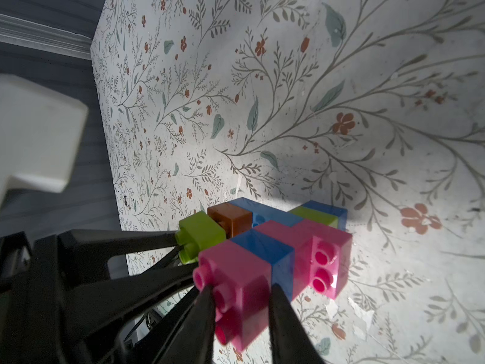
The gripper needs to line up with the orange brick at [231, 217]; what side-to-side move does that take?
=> From here, 11 mm to the left.
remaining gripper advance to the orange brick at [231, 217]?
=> Something like 58 mm.
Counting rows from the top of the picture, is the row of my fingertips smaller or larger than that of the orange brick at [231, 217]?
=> The row number is larger for the fingertips.
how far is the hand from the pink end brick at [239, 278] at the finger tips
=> Around 17 mm to the pink end brick at [239, 278].
